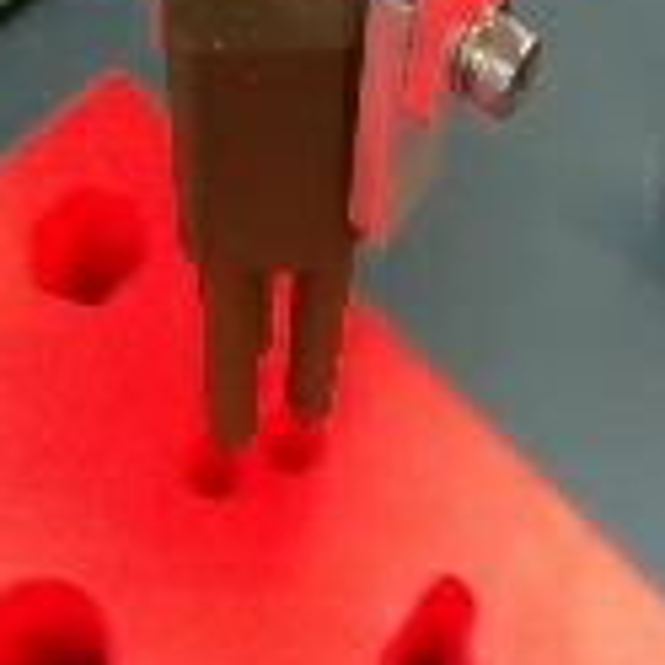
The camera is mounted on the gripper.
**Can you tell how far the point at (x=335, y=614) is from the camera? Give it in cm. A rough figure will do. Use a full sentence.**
The camera is separated from the point at (x=335, y=614) by 20 cm.

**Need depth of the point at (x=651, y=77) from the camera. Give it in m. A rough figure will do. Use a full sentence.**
Looking through the camera, the point at (x=651, y=77) is about 0.36 m away.

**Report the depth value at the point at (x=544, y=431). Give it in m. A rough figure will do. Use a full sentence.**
The camera is separated from the point at (x=544, y=431) by 0.28 m.

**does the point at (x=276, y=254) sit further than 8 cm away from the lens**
yes

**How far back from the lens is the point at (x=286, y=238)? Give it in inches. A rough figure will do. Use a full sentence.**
The point at (x=286, y=238) has a depth from the camera of 6 in.

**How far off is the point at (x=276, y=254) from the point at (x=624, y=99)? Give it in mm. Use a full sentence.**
The distance from the point at (x=624, y=99) to the point at (x=276, y=254) is 251 mm.

